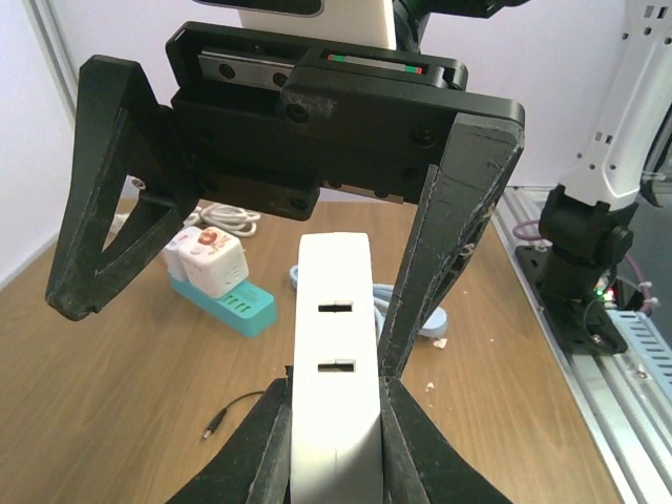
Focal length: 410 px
<question>I'd like to know the width of the white socket block at <213, 257>.
Options: 206 mm | 76 mm | 125 mm | 339 mm</question>
<answer>76 mm</answer>
<question>How far off is the white socket block at <213, 257> from whoever took this picture?
Options: 790 mm | 455 mm</question>
<answer>455 mm</answer>
